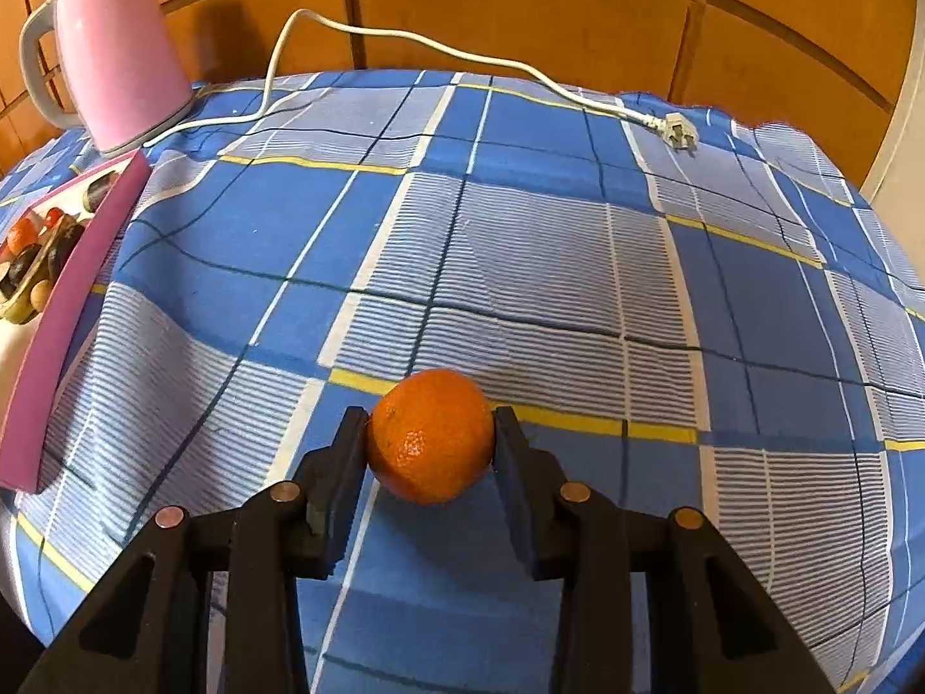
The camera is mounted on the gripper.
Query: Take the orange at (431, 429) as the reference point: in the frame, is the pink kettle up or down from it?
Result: up
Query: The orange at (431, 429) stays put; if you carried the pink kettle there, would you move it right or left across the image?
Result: right
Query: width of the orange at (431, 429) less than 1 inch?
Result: no
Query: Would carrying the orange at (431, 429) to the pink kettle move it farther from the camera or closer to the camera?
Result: farther
